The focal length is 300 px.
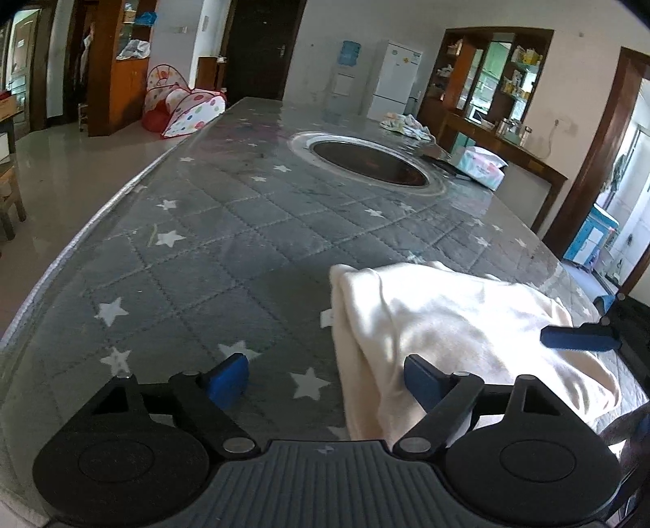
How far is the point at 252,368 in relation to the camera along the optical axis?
164mm

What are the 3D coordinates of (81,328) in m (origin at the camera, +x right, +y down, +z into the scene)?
(-0.160, 0.028, 0.146)

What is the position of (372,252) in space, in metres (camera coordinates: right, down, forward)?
(0.044, -0.032, 0.287)

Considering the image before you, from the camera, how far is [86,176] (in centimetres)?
156.8

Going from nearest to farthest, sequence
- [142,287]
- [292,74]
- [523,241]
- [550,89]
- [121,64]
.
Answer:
[142,287] < [523,241] < [550,89] < [121,64] < [292,74]

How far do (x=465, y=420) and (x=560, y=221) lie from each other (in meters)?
2.43

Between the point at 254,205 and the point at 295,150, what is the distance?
0.777 feet

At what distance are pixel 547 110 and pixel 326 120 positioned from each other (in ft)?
7.43

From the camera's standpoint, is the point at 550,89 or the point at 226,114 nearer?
the point at 226,114

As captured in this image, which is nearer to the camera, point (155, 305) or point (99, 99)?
point (155, 305)

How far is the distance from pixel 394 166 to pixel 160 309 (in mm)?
517

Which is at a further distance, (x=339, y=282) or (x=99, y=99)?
(x=99, y=99)

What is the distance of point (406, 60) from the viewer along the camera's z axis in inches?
119.59

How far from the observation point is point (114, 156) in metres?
1.86

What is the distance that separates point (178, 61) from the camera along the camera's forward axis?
2.44m

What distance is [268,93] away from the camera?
3707 mm

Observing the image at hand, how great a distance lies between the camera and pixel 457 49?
2895 millimetres

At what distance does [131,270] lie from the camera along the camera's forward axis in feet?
0.64

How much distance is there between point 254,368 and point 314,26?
461.8 centimetres

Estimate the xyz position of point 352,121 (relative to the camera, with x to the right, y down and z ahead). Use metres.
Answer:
(0.079, -0.514, 0.849)

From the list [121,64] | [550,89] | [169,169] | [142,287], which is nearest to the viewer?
[142,287]

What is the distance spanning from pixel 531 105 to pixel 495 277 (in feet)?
8.93

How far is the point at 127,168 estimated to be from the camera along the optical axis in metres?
1.73
